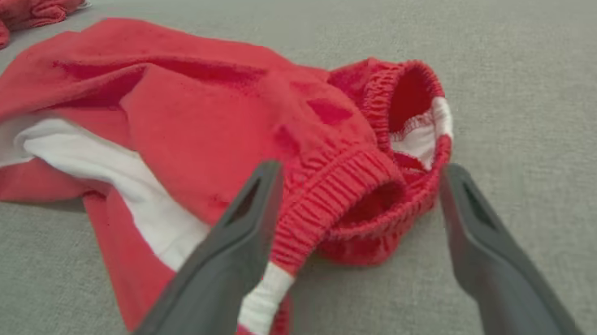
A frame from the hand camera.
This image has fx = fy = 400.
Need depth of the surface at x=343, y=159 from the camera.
About 14 cm from the camera.
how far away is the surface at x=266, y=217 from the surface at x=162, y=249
Around 8 cm, point to point.
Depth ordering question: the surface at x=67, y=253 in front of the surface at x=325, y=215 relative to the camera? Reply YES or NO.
NO.
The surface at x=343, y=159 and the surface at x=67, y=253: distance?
About 15 cm apart.
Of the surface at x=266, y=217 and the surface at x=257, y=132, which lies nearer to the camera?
The surface at x=266, y=217, it seems.
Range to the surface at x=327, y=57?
29 cm, roughly.
